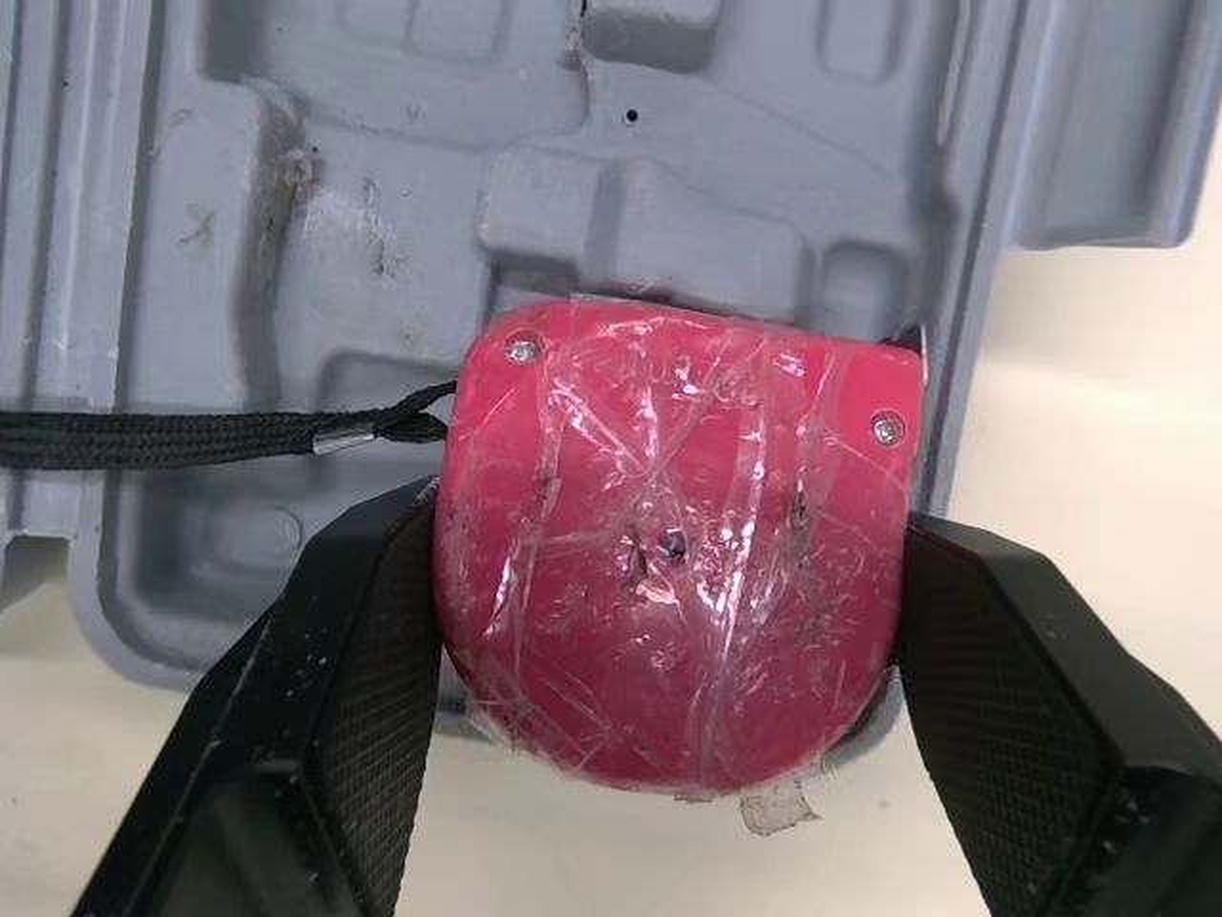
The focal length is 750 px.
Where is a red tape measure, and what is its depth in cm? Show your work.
Location: (669, 591)
Endpoints: (634, 789), (702, 314)
Span in the image = √((702 − 634)² + (789 − 314)²) = 480 px
Real span ≈ 5.6 cm
Distance from the camera = focal length × real span / span in the image = 750 × 5.6 / 480 = 8.8 cm
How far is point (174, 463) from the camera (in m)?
0.10
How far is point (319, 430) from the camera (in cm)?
10.3
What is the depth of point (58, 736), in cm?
12.2
